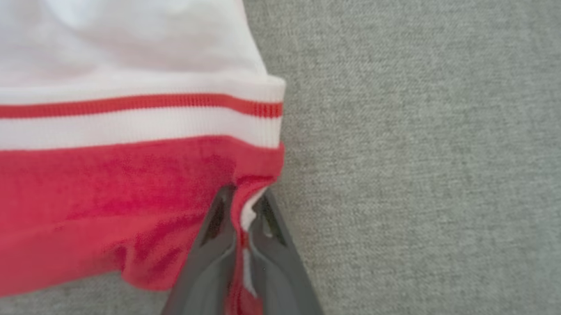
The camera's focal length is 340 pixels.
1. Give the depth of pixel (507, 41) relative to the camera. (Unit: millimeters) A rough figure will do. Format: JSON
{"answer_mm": 122}
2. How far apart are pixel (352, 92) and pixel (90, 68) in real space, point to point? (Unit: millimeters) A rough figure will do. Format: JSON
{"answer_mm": 81}
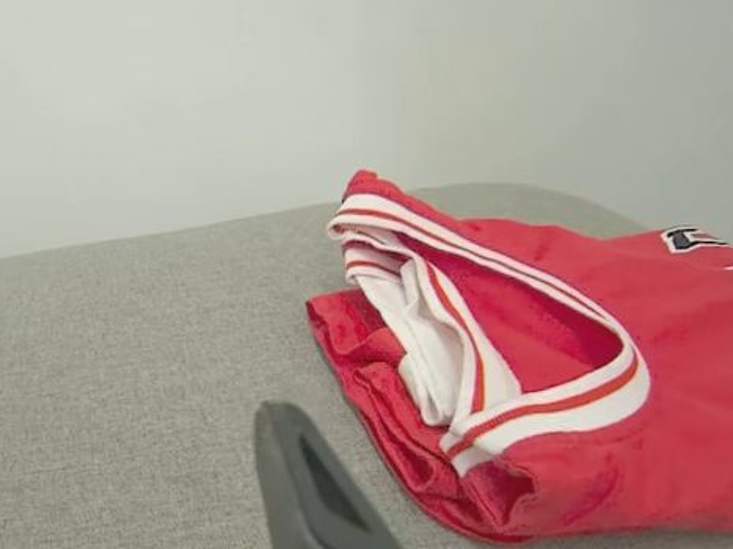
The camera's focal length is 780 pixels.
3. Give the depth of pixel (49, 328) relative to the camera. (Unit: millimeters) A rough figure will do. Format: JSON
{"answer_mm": 343}
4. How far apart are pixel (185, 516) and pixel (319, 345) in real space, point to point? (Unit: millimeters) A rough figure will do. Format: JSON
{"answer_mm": 112}
